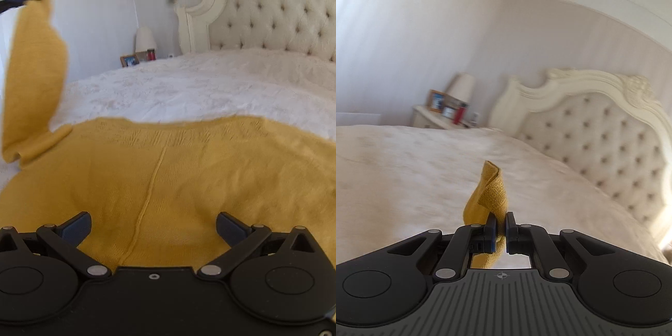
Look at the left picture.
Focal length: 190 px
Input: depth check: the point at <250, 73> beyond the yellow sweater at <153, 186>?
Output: Yes.
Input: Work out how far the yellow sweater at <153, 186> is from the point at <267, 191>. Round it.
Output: ~10 centimetres
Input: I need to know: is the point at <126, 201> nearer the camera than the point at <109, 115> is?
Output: Yes.
